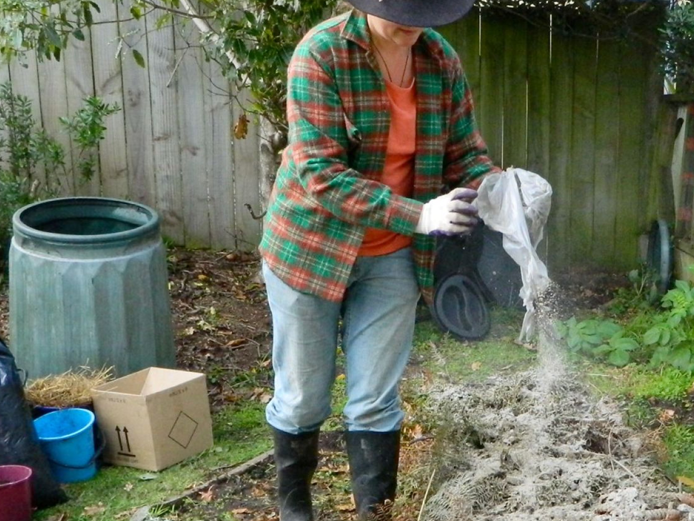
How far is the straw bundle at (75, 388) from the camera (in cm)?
369.5
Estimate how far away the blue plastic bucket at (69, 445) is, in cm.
352.9
